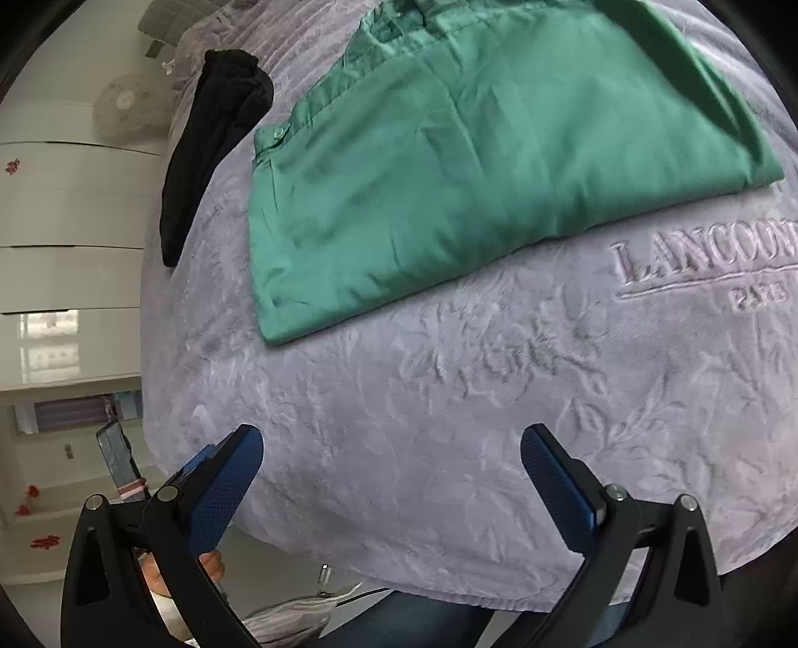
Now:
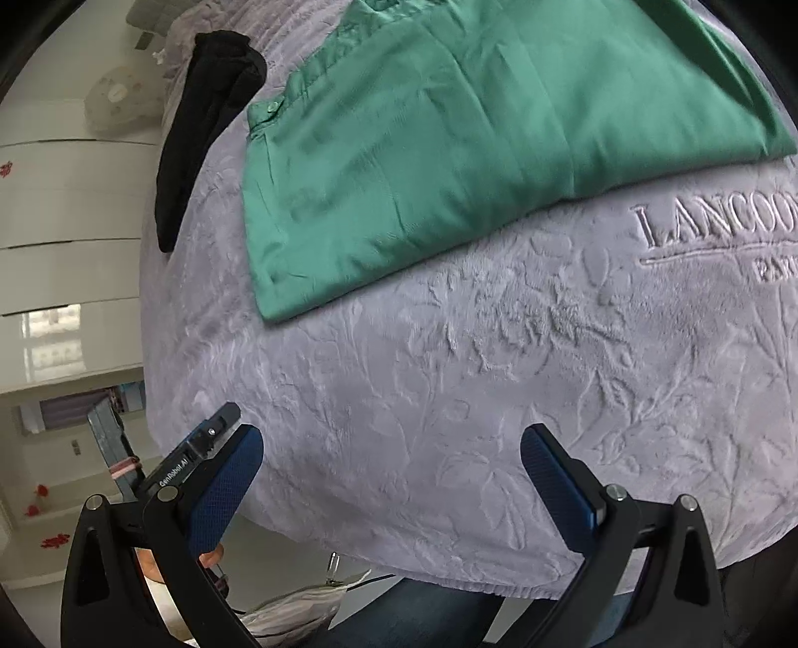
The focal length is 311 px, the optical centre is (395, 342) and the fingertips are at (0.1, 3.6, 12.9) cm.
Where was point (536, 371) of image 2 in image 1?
[517, 398]
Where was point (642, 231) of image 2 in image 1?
[620, 267]
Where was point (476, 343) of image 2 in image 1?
[462, 371]
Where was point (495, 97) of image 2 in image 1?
[486, 139]
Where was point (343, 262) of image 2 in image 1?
[342, 292]
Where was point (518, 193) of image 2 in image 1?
[504, 233]
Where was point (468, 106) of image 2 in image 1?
[461, 147]
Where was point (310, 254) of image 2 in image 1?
[311, 281]
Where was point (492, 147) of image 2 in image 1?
[481, 188]
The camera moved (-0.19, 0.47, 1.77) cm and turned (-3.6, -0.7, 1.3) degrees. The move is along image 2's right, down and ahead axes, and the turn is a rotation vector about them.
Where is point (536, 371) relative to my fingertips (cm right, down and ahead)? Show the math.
Match in image 1: (517, 398)
Lens distortion: too large to triangulate
Depth ≈ 16.4 cm
Right of the camera ≈ 8.1 cm
Down from the camera ≈ 1.7 cm
Offset = (right, down, depth) − fingertips = (8.1, 1.7, 16.4) − (0.1, 3.6, 12.9) = (8.0, -1.9, 3.5) cm
Between the fingers? no
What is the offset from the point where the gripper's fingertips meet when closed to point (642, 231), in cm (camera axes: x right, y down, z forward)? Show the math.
Match in image 1: (620, 267)
Lens distortion: too large to triangulate
Depth ≈ 12.2 cm
Right of the camera ≈ 13.6 cm
Down from the camera ≈ -6.1 cm
Offset = (right, down, depth) − fingertips = (13.6, -6.1, 12.2) − (0.1, 3.6, 12.9) = (13.5, -9.7, -0.7) cm
Between the fingers? no
